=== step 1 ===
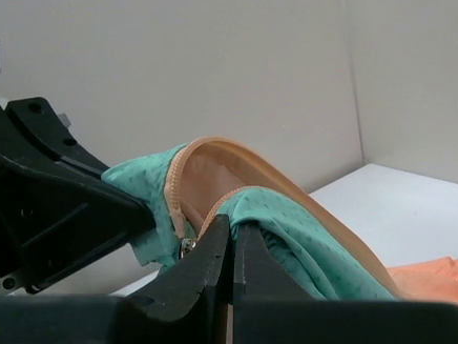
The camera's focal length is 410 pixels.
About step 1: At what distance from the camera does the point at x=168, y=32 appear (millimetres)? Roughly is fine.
Approximately 722 mm
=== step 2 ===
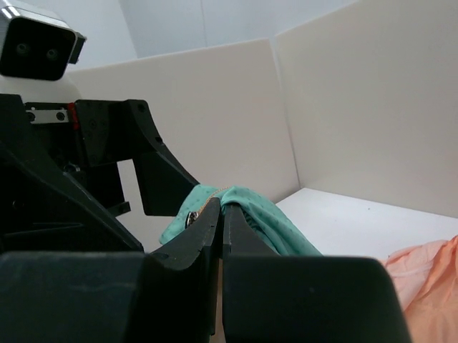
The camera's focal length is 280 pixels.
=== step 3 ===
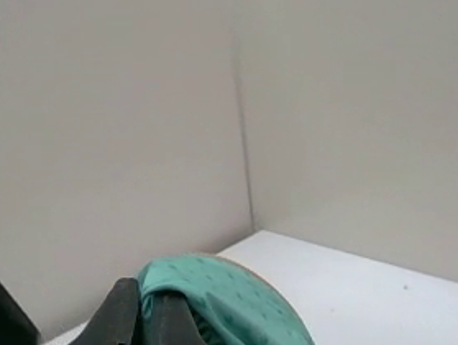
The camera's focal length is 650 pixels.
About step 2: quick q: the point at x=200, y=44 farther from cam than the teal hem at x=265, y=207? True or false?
True
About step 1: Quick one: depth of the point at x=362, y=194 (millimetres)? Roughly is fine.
Approximately 868 mm
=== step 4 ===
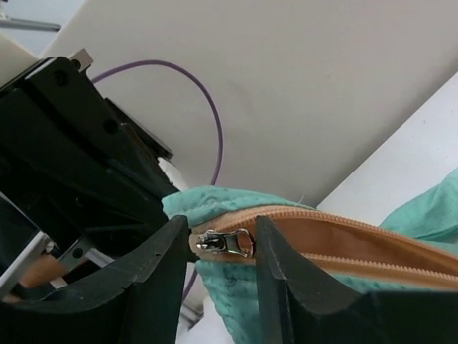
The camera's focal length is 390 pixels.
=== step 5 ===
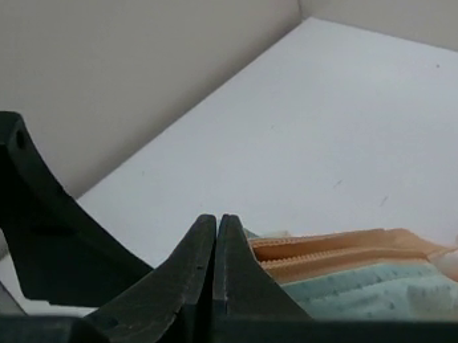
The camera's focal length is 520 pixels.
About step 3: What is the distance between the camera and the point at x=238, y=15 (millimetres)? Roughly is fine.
Approximately 959 mm
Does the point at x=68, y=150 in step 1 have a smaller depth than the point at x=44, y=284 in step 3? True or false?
True
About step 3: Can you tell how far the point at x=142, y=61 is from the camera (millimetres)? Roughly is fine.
Approximately 870 mm
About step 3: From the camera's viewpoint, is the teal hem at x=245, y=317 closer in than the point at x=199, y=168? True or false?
True
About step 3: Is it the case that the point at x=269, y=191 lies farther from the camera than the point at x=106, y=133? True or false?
True
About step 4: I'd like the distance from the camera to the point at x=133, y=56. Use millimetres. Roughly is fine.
Approximately 654 mm
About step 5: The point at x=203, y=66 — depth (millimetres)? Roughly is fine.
Approximately 874 mm
